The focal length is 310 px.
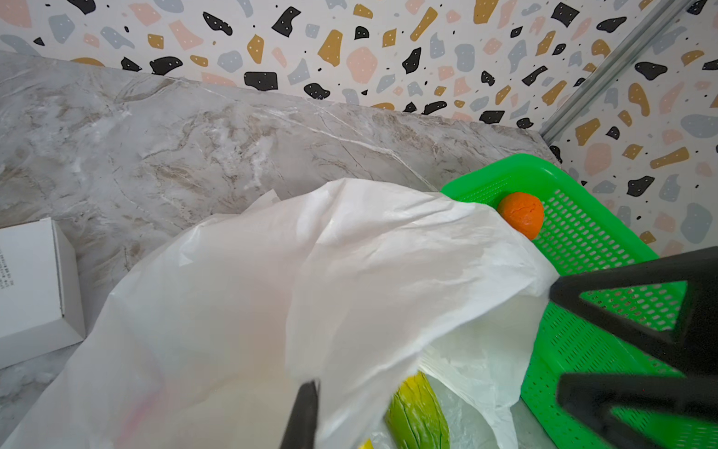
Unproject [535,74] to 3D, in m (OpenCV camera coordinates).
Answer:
(0.344, -0.277, 0.665)

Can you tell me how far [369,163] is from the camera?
0.50 m

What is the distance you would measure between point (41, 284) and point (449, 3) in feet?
2.00

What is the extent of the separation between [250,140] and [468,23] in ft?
1.34

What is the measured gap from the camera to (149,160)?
0.36m

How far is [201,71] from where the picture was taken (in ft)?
1.56

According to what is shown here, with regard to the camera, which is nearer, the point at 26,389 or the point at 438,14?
the point at 26,389

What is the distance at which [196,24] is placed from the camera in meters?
0.43

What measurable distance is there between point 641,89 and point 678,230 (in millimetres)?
253

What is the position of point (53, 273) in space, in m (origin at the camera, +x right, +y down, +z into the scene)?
(-0.240, 0.035, 0.214)

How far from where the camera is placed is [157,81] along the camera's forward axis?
433 mm

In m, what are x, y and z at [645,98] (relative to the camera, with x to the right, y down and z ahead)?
(0.528, -0.221, 0.655)

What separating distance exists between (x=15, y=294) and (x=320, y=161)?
1.159 ft

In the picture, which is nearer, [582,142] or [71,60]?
[71,60]

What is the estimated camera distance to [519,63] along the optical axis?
0.64m

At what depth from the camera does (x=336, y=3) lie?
0.46 metres

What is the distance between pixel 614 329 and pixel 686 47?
26.20 inches

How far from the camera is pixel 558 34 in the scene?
2.000 ft

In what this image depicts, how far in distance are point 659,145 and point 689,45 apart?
154 mm

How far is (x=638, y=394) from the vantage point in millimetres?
122

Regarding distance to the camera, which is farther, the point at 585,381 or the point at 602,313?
the point at 602,313

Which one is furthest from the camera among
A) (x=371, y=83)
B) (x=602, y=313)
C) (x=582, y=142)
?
(x=582, y=142)

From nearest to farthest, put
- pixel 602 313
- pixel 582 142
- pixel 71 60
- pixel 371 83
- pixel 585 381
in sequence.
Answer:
pixel 585 381
pixel 602 313
pixel 71 60
pixel 371 83
pixel 582 142
